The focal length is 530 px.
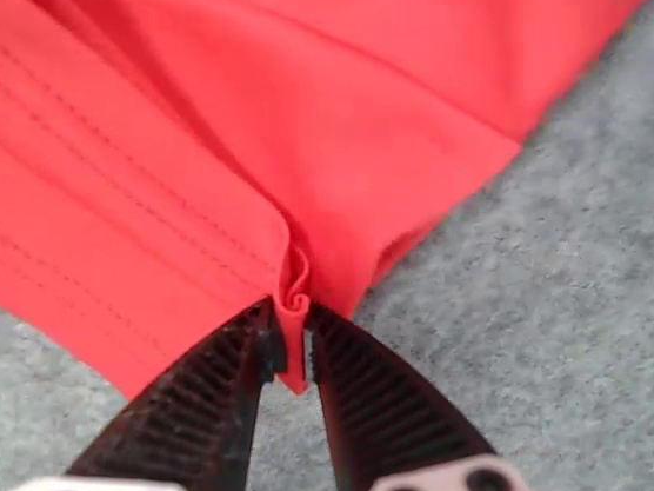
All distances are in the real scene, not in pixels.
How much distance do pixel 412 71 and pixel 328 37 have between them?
0.064ft

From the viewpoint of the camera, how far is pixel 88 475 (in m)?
0.078

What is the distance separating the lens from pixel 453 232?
13.3cm

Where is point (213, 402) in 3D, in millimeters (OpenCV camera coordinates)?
(-20, 28, 96)

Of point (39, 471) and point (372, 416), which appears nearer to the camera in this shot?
point (372, 416)

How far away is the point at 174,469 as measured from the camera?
0.267 ft

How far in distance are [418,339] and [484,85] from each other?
0.219 feet

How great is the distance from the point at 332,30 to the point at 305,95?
0.048ft

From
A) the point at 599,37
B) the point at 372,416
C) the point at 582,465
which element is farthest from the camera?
the point at 582,465

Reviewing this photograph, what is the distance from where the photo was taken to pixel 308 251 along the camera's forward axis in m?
0.129

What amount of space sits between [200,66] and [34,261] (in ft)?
0.199

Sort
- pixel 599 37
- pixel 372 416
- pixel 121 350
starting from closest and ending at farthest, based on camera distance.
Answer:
pixel 372 416 < pixel 599 37 < pixel 121 350

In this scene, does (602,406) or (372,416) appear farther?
(602,406)

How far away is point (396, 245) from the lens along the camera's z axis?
0.421ft

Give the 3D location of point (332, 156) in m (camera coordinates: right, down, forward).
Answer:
(0.001, -0.021, 0.122)

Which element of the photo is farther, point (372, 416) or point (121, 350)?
point (121, 350)

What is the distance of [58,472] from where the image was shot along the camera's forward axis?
0.499 feet

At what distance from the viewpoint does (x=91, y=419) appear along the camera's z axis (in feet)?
0.481

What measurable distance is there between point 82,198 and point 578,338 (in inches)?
5.21

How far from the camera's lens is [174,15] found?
109 mm

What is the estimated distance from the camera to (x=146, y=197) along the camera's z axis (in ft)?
0.411

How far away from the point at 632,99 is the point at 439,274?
0.060m

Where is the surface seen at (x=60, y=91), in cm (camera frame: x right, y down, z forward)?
(-5.7, -3.3, 11.5)
